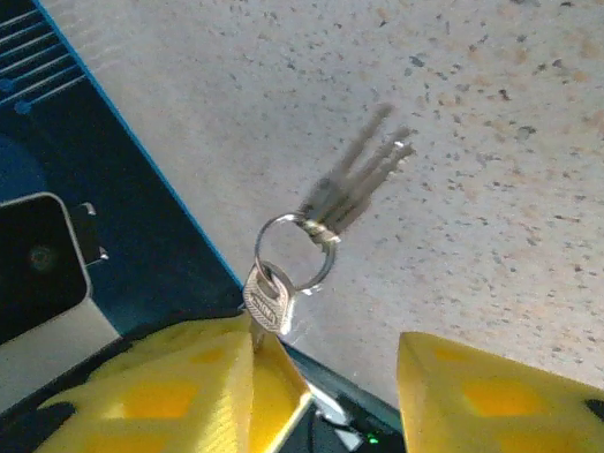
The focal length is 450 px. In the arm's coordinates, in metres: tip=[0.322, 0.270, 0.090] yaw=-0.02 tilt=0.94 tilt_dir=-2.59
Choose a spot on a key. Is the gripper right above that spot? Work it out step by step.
Key: at (274, 317)
Going straight down, the gripper lands at: (538, 159)
Offset right in the image ~ -0.023 m
Offset up in the image ~ -0.028 m
Image right, in the arm's axes = (cos(yaw), sin(yaw)) = (cos(-0.02), sin(-0.02)) = (1.000, -0.020)
Image up, in the arm's axes = (-sin(yaw), cos(yaw)) = (0.020, 1.000)
Move = offset right * image right + offset up * image up = -0.023 * (1.000, -0.020) + (-0.028) * (0.020, 1.000) = (-0.024, -0.028) m
Target = tip + move = (0.322, 0.270) + (-0.024, -0.028) = (0.298, 0.242) m
Length of the move = sqrt((-0.024)**2 + (-0.028)**2) = 0.037 m
Lined up (within 0.02 m)? 0.037 >= 0.02, so no
